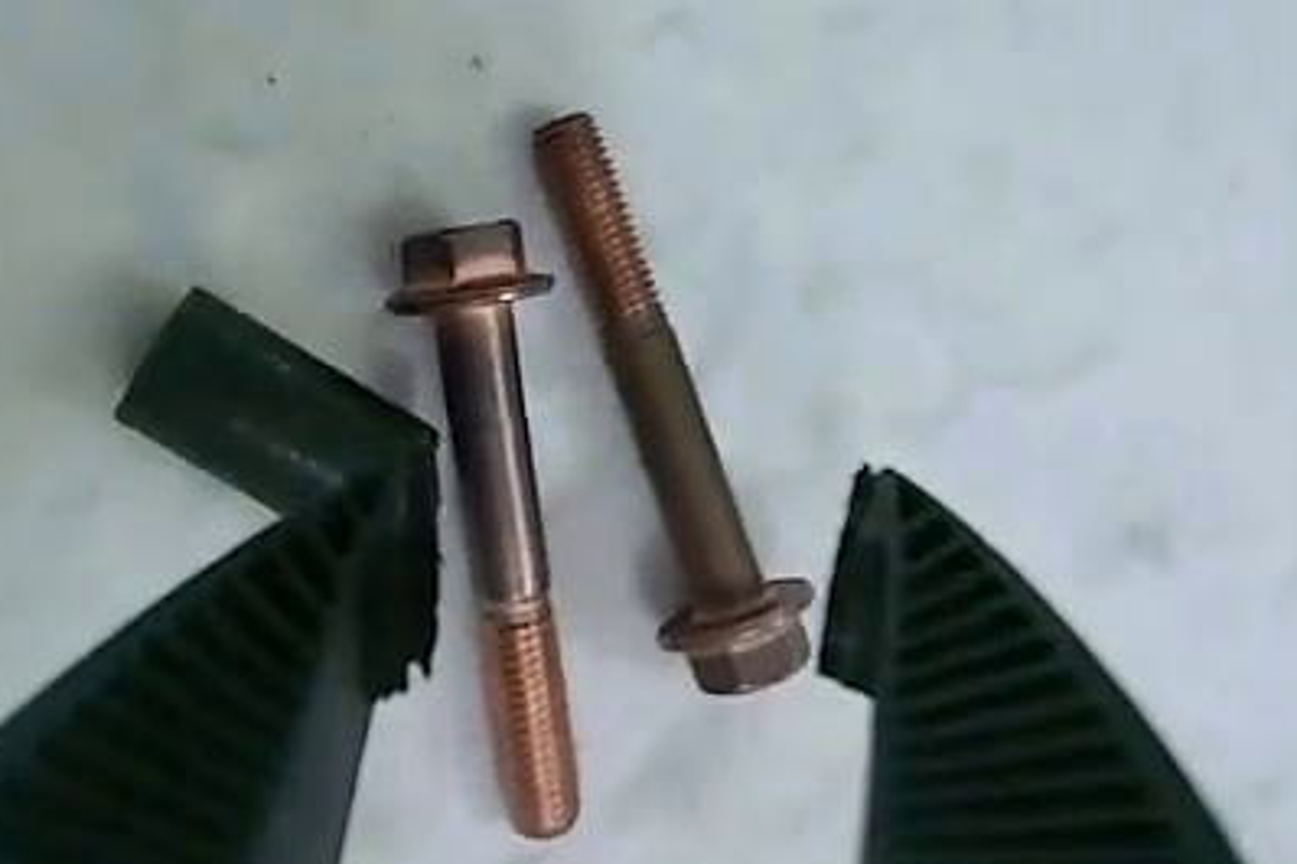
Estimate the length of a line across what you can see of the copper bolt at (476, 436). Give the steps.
Actual size ≈ 6.7 cm
Edge pixels: (465, 230), (496, 764)
Apparent size = √((496 − 465)² + (764 − 230)²) = 535 px
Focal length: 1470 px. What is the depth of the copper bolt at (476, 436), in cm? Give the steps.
Distance = focal length × actual size ÷ apparent size = 1470 × 6.7 ÷ 535 = 18.4 cm
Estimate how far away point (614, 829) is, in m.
0.191
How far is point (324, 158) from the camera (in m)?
0.193
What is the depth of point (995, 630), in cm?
10.4
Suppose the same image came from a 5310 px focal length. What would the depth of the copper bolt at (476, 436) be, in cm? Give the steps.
Distance = focal length × actual size ÷ apparent size = 5310 × 6.7 ÷ 535 = 66.5 cm
